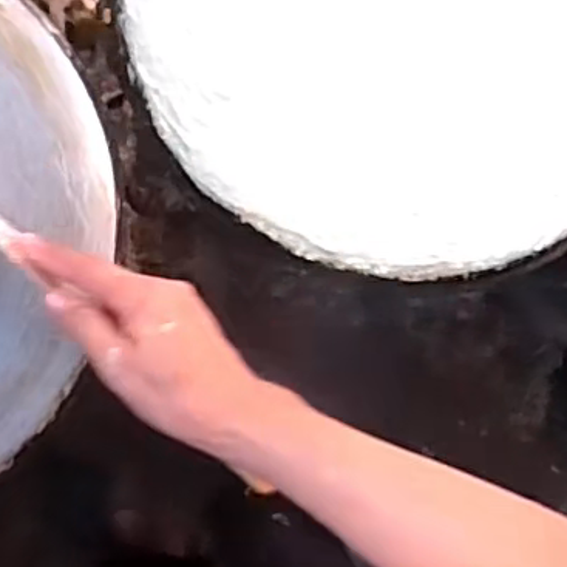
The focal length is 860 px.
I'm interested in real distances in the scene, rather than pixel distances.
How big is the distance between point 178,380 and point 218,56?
223 mm

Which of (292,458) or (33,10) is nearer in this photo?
(292,458)

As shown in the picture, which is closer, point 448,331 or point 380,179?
point 380,179

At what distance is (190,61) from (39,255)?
0.16 m

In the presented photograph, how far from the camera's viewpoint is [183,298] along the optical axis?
1.553ft

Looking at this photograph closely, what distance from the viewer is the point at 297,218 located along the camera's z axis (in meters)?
0.56

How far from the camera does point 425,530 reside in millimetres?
419

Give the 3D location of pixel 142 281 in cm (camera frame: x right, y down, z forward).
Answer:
(-7.7, -0.1, 46.7)

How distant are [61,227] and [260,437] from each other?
19.0 centimetres

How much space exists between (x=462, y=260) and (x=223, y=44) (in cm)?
21.1

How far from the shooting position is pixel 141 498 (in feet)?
4.19

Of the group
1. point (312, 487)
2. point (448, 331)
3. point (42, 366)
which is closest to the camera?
point (312, 487)

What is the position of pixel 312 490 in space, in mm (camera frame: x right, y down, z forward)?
(14, 100, 427)

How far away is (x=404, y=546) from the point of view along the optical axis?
0.42 m

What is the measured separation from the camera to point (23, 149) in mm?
522

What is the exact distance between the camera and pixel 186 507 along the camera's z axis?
1.26 meters

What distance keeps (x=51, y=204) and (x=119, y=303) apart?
0.326 ft

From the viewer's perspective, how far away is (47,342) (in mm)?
523

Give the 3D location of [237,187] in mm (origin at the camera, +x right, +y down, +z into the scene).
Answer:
(-30, -62, 552)

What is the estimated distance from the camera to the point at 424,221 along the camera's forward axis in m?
0.57

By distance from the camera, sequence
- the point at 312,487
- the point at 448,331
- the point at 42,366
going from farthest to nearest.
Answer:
the point at 448,331 > the point at 42,366 > the point at 312,487

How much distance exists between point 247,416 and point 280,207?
0.16 metres

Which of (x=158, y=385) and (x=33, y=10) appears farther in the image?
(x=33, y=10)
